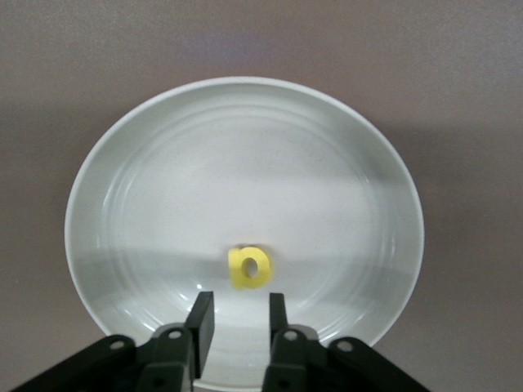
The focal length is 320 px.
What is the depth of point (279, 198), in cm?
18.5
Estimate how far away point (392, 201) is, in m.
0.17
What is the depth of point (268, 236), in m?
0.19
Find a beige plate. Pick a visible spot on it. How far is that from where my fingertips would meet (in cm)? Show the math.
Where the fingertips would meet: at (242, 312), depth ≈ 16.4 cm
Beige plate: at (245, 107), depth ≈ 16.1 cm
Ahead = object depth - fingertip depth = 16.1 - 16.4 = -0.3 cm
Right of the fingertips ≈ 0.2 cm
Down from the fingertips ≈ -10.6 cm
Total distance = sqrt(ahead^2 + right^2 + down^2) = sqrt((-0.3)^2 + 0.2^2 + (-10.6)^2) = 10.6 cm
